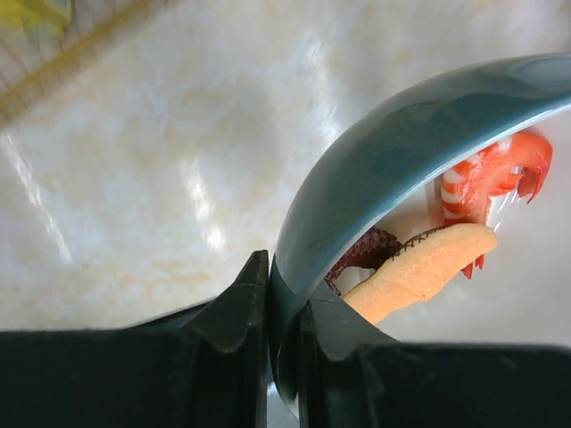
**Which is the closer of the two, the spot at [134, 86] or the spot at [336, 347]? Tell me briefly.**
The spot at [336, 347] is nearer the lens.

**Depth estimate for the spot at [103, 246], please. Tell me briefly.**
It's roughly 12.4 inches from the lens.

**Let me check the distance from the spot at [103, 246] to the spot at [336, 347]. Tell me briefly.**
Close to 11.7 inches.

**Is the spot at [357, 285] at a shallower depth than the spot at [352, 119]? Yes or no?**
Yes.

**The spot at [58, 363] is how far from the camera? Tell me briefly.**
I'd estimate 1.3 inches.

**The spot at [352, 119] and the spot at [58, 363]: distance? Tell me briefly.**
Approximately 13.0 inches.

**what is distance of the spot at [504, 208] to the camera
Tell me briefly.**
7.1 inches from the camera.

